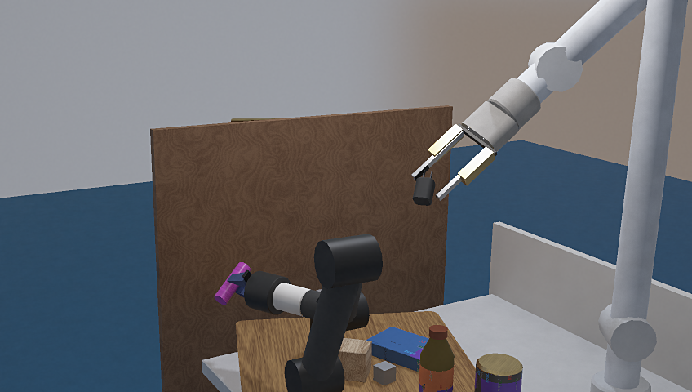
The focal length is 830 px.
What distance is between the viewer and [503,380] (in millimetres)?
1303

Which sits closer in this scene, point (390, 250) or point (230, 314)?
point (230, 314)

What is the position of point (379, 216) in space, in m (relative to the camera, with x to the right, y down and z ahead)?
(0.078, 0.049, 1.968)

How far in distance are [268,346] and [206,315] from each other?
0.717 ft

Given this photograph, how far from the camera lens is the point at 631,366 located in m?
1.40

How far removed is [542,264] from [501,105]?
1.736 feet

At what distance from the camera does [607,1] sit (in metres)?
1.31

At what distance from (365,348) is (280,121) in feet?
1.78

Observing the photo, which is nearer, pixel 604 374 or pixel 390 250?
pixel 604 374

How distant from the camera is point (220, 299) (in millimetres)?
1508

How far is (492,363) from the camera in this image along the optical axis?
132.9 cm

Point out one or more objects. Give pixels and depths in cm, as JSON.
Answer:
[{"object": "cube", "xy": [384, 373], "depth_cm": 148.0}, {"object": "cylinder", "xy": [229, 286], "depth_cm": 151.7}, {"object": "box", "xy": [398, 347], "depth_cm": 157.8}, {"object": "plug", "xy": [423, 190], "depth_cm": 135.3}]

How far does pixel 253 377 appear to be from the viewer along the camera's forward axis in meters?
1.51

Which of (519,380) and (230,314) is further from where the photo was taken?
(230,314)

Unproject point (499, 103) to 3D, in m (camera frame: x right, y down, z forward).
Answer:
(0.252, -0.152, 1.367)

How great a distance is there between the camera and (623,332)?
137.6 centimetres

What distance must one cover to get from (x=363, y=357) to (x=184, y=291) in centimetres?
46.6

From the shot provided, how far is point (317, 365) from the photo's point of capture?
1191mm
